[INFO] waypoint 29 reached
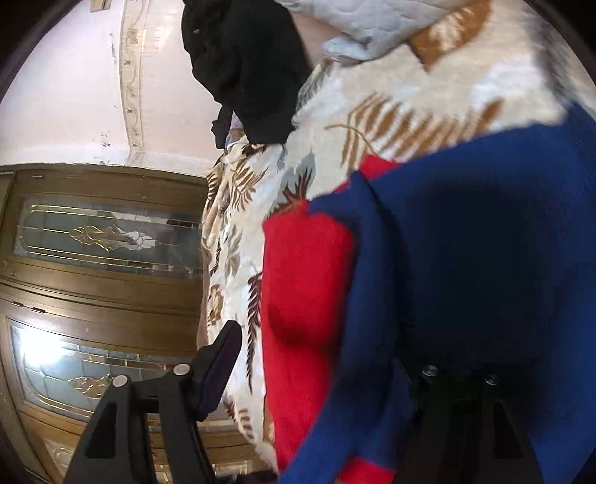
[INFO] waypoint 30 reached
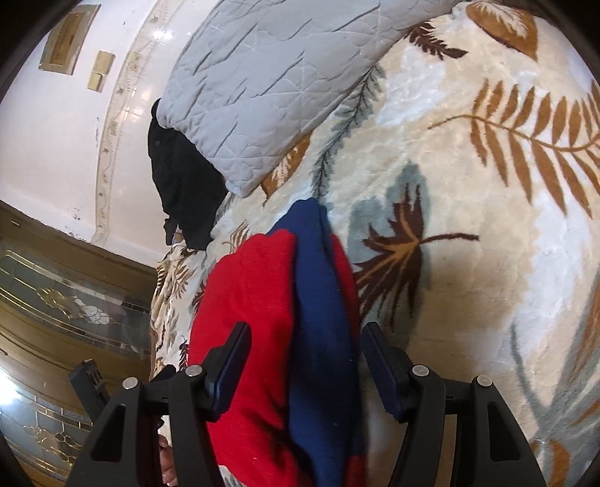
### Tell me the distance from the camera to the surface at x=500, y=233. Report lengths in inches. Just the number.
3.7

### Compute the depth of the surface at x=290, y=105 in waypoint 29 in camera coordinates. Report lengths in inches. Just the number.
12.5

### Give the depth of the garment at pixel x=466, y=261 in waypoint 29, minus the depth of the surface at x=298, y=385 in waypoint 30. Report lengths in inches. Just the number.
-1.4

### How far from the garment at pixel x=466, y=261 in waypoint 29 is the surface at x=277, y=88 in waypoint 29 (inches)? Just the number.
15.1

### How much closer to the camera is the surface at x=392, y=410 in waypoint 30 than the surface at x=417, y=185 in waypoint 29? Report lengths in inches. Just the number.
2.0

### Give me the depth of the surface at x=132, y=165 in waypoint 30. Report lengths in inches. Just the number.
28.5

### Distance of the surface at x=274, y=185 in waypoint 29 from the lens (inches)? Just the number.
14.6

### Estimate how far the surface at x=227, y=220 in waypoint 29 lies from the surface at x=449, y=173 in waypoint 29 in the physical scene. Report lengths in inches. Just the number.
21.1

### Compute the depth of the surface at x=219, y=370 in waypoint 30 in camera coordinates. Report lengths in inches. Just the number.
3.1

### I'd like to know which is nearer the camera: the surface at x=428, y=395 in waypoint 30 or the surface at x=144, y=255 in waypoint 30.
surface at x=428, y=395 in waypoint 30

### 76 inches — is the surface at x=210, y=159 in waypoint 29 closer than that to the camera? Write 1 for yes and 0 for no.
1

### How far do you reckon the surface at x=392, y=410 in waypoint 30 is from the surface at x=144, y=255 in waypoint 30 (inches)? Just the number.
62.0

